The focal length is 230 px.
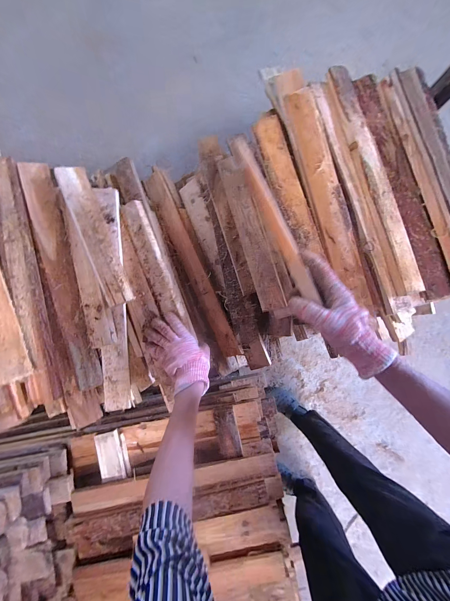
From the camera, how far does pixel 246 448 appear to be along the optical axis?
24.59 inches

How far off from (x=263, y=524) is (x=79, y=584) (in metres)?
0.458

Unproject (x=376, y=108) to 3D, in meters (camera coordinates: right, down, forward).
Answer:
(0.326, -0.413, 0.507)

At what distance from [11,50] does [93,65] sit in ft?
1.371

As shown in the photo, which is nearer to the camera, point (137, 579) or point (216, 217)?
point (137, 579)

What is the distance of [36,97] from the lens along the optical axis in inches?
45.47

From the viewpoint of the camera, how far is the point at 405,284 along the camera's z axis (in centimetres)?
44.6

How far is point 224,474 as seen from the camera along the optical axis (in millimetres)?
560

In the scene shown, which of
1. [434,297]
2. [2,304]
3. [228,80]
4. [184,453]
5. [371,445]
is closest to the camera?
[184,453]

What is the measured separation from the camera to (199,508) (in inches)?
21.43

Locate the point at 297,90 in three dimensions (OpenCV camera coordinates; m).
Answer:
(0.145, -0.417, 0.468)

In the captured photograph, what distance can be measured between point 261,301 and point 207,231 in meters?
0.227

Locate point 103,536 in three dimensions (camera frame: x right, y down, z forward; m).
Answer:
(-0.288, 0.556, 0.555)

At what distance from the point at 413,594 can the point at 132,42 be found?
1984 millimetres

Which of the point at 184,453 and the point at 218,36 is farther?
the point at 218,36

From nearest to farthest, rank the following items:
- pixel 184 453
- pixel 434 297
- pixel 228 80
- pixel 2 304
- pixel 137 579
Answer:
1. pixel 137 579
2. pixel 184 453
3. pixel 2 304
4. pixel 434 297
5. pixel 228 80

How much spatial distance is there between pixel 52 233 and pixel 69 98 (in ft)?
3.748

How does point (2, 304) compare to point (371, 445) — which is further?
point (371, 445)

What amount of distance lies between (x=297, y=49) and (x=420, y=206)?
45.10 inches

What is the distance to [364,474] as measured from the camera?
514 millimetres

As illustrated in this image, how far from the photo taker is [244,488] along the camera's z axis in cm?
54.7

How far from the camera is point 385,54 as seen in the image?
1046mm

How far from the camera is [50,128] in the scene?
114.4 cm
